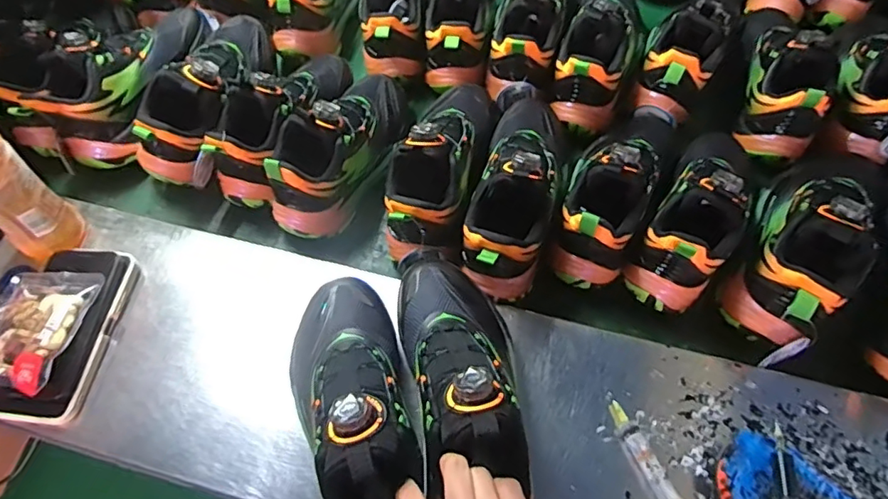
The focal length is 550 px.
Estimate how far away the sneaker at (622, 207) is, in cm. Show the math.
Edges: (648, 106), (574, 286)
Actual span parallel to the image plane: about 20.6 cm
Span in pixels = sqrt((648 - 574)^2 + (286 - 106)^2) = 195 px
Depth = focal length * actual span / span in pixels = 550 * 20.6 / 195 = 58.1 cm
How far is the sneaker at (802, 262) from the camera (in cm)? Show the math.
Edges: (849, 155), (769, 342)
Actual span parallel to the image plane: about 20.2 cm
Span in pixels = sqrt((849 - 769)^2 + (342 - 155)^2) = 203 px
Depth = focal length * actual span / span in pixels = 550 * 20.2 / 203 = 54.7 cm
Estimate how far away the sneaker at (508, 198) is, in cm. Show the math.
Edges: (544, 103), (484, 293)
Actual span parallel to the image plane: about 20.9 cm
Span in pixels = sqrt((544 - 484)^2 + (293 - 103)^2) = 199 px
Depth = focal length * actual span / span in pixels = 550 * 20.9 / 199 = 57.8 cm
